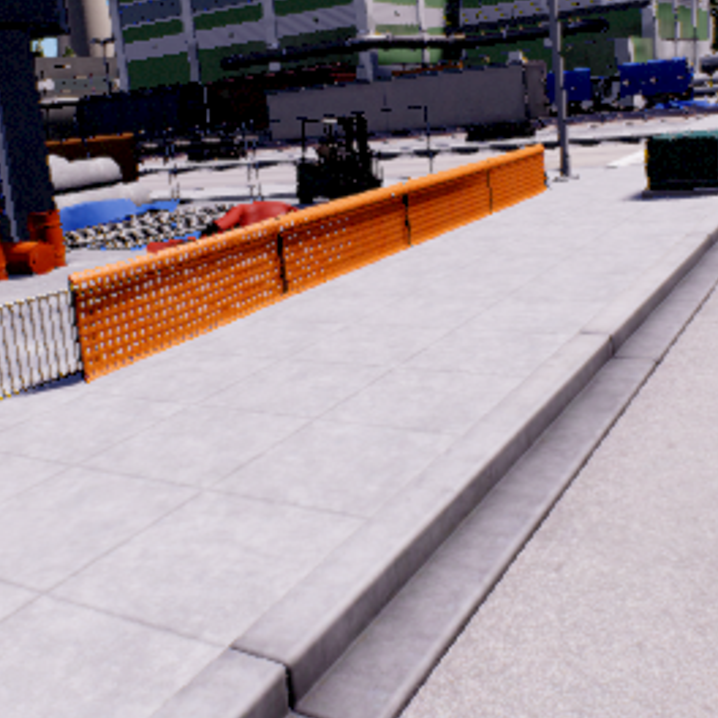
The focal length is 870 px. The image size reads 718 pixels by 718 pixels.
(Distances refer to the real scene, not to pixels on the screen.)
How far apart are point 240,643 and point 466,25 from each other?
69.9 m

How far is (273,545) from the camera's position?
199 inches

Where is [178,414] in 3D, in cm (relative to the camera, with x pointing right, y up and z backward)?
(-147, -39, -733)

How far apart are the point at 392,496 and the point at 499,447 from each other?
89cm

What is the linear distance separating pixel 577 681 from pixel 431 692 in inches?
25.6

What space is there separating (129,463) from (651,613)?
366cm

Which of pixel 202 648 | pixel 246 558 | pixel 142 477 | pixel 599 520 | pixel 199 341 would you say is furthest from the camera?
pixel 199 341

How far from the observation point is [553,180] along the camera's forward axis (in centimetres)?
2050

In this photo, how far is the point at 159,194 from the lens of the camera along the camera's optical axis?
29457mm

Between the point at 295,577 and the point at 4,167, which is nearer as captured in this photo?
the point at 295,577

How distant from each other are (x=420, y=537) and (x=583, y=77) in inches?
2033

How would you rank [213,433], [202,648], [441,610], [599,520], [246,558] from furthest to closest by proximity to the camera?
[213,433] > [599,520] > [246,558] > [441,610] > [202,648]

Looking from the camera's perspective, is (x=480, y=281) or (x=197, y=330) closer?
(x=197, y=330)

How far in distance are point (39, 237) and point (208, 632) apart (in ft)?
45.1

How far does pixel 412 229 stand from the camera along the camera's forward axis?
45.5ft

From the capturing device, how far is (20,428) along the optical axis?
24.5 ft

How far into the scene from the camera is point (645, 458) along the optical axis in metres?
6.15

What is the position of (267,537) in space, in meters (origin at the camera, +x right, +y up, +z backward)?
(-0.50, -0.94, -5.16)

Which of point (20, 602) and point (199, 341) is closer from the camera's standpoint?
point (20, 602)

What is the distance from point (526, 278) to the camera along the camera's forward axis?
10.7m

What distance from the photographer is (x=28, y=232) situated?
17082 millimetres

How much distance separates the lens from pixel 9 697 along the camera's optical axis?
4.08m

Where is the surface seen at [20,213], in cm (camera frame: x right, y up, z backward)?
(-657, 293, -1686)
